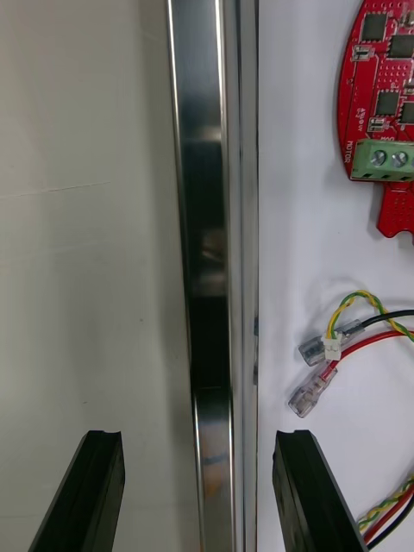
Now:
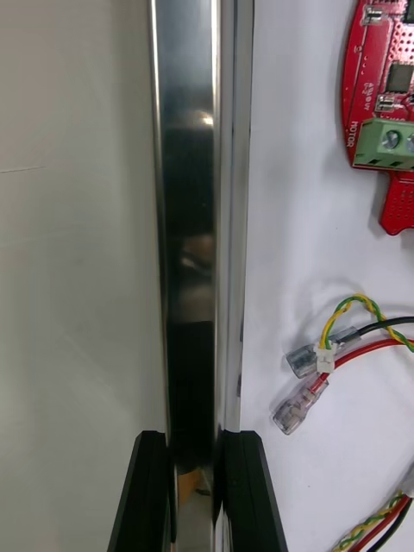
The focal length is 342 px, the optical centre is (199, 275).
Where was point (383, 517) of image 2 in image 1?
[397, 500]
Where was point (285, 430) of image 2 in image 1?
[300, 414]
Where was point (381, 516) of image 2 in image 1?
[395, 499]
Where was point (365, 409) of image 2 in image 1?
[373, 396]
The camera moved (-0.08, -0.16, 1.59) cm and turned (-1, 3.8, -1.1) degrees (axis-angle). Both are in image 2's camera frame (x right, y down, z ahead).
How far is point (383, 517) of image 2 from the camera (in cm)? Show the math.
Same point in image 1: (397, 500)
Lens distortion: too large to triangulate
Depth ≈ 13.4 cm
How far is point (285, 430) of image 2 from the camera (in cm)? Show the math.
Same point in image 1: (300, 414)
Lens distortion: small
Without the rotation = (300, 414) rotated by (1, -3.8, 1.1) degrees = (273, 406)
Disparity in y = 406 - 430 = -24 px
Pixels from centre = 406 - 275 = 131 px
Depth = (focal length * move down - pixels from centre * move ahead) / disparity = (342 * (-0.16) - 131 * 1.59) / (-24) = (-54.72 - 208.29) / (-24) = -263.01 / (-24) = 11.0 cm
